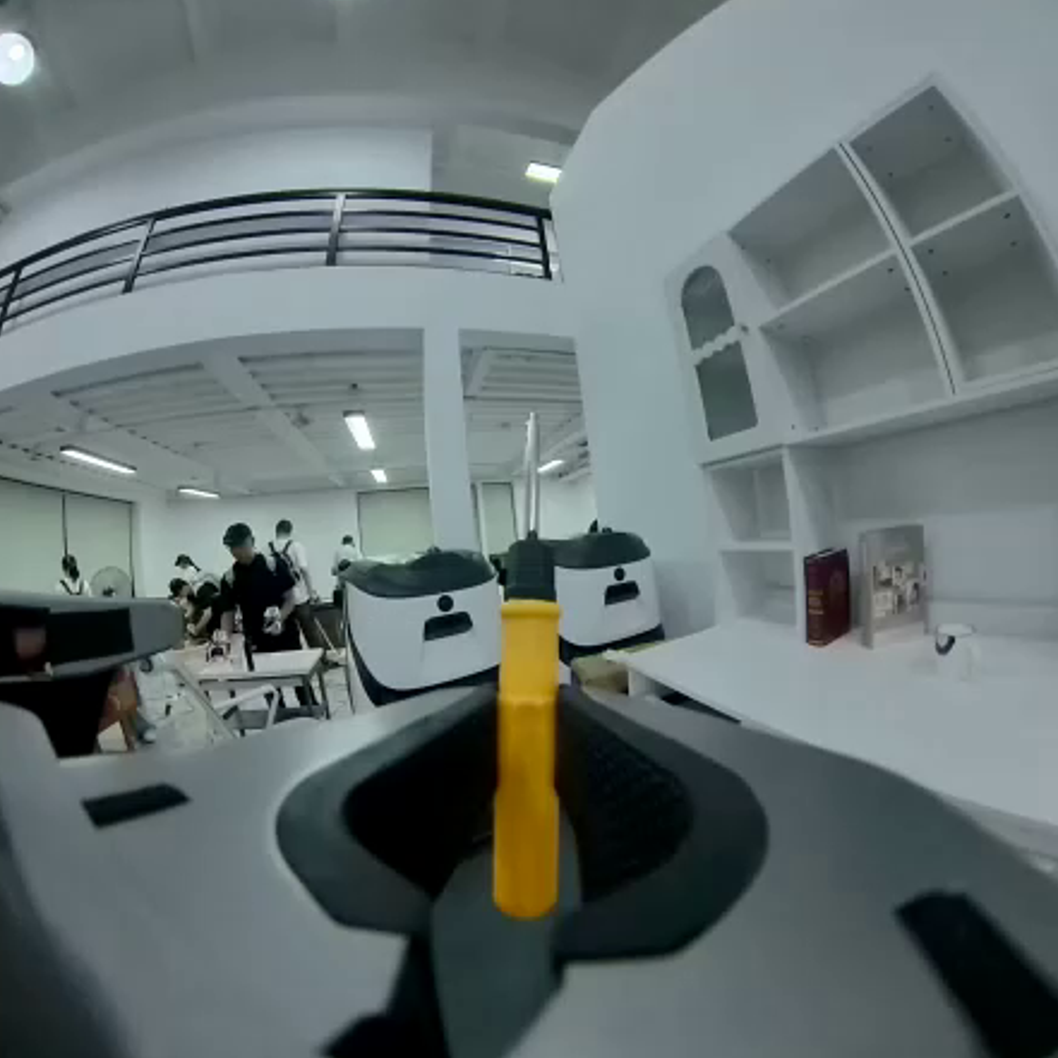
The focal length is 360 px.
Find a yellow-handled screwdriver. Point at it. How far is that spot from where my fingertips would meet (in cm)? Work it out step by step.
Where the fingertips would meet: at (506, 678), depth: about 10.7 cm
Yellow-handled screwdriver: at (526, 735), depth: about 10.0 cm
Forward = object depth - fingertip depth = 10.0 - 10.7 = -0.7 cm
Right of the fingertips: about 0.6 cm
Down from the fingertips: about 1.6 cm
Total distance = sqrt(forward^2 + right^2 + down^2) = sqrt((-0.7)^2 + 0.6^2 + 1.6^2) = 1.8 cm
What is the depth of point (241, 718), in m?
1.77
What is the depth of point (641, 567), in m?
1.42
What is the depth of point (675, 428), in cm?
149.4
